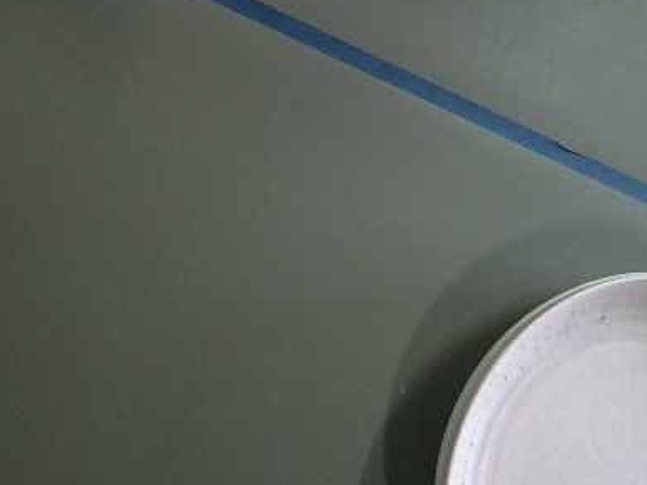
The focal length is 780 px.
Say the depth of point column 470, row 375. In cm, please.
38.6 centimeters
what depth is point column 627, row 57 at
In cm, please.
43.1 centimeters
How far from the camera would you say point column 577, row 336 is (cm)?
40.8 centimeters
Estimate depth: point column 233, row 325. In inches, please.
14.9 inches
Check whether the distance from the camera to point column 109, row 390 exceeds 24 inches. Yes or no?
No
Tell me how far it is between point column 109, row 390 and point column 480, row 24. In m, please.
0.264 meters
